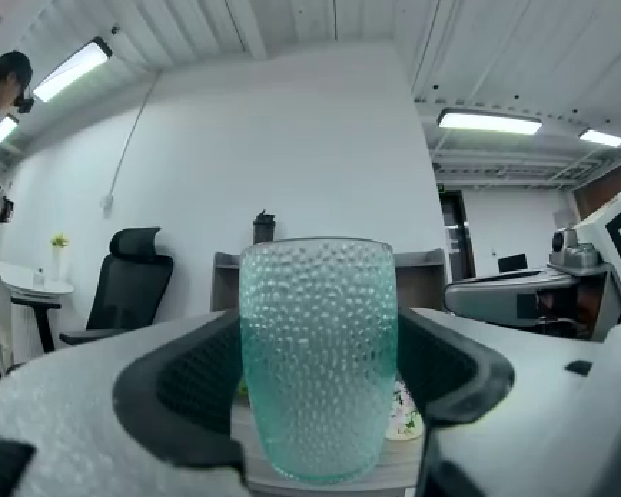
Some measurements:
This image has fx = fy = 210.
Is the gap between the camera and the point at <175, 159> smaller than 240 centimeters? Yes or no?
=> Yes
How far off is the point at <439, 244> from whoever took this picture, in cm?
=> 85.9 centimeters
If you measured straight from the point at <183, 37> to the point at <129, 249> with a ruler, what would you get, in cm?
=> 160.5 centimeters
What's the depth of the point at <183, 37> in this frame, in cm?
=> 103.7 centimeters
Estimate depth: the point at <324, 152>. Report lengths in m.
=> 0.988 meters
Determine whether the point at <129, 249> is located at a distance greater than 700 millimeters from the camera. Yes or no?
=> Yes
